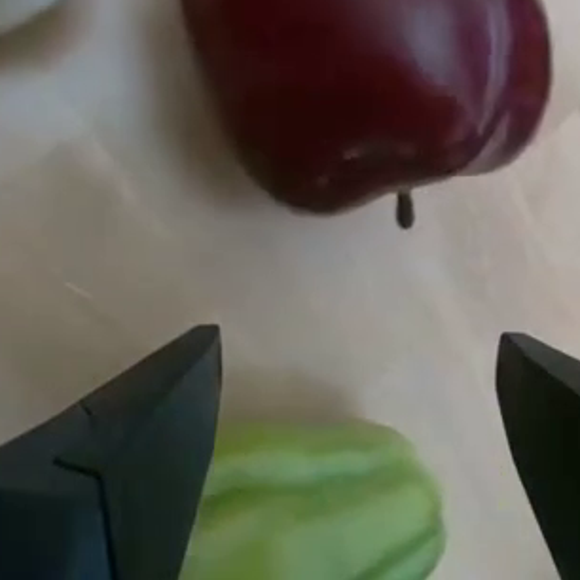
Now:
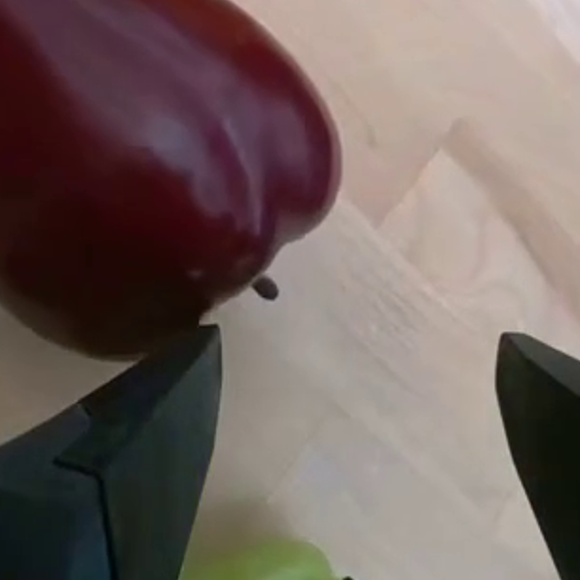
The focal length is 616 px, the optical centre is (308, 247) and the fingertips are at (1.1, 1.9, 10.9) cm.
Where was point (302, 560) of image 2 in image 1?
[384, 445]
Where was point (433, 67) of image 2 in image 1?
out of view
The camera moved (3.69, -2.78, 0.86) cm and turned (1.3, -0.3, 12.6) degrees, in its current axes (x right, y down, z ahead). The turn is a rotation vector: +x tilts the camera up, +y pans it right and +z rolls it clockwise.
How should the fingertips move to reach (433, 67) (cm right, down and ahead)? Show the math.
Same point in image 1: out of view, so can't triangulate
Depth by eye ~ 19.1 cm
Right of the camera = (x - centre x) * depth / focal length = (433 - 308) * 19.1 / 616 = 3.9 cm
Down from the camera = (y - centre y) * depth / focal length = (67 - 247) * 19.1 / 616 = -5.6 cm
Offset = (right, down, depth) - fingertips = (3.9, -5.6, 19.1) - (1.1, 1.9, 10.9) = (2.8, -7.5, 8.2) cm
If I closed now, would that point be between the fingertips? no
